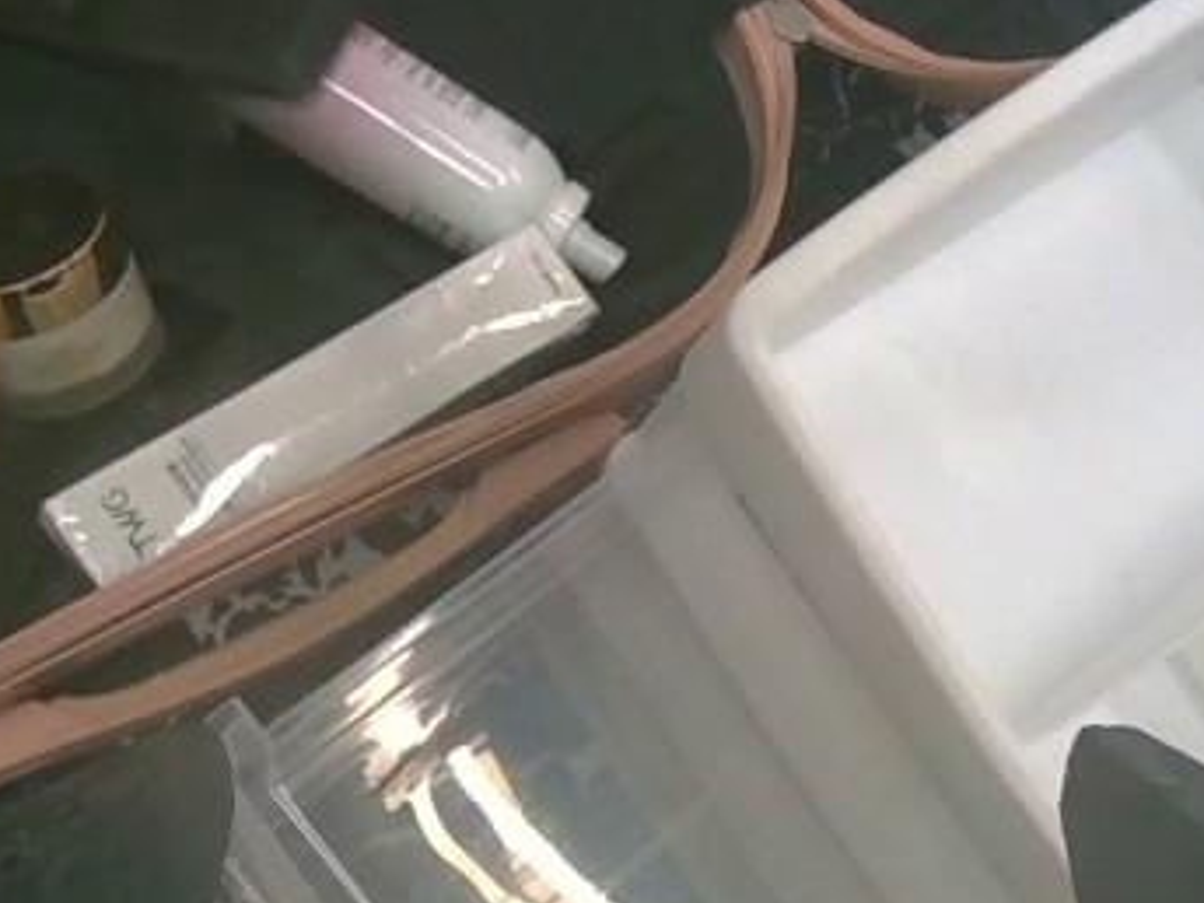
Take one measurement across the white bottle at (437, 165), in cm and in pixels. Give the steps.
Physical size ≈ 4.3 cm
Edges: (405, 218), (478, 99)
Size in the image = √((478 − 405)² + (218 − 99)²) = 140 px
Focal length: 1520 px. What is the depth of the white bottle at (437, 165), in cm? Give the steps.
Depth = focal length × physical size ÷ size in the image = 1520 × 4.3 ÷ 140 = 46.7 cm
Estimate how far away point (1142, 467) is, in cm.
32.5
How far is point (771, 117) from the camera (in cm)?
42.9
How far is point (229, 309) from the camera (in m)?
0.451
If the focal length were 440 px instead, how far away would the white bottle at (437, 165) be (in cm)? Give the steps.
Depth = focal length × physical size ÷ size in the image = 440 × 4.3 ÷ 140 = 13.5 cm
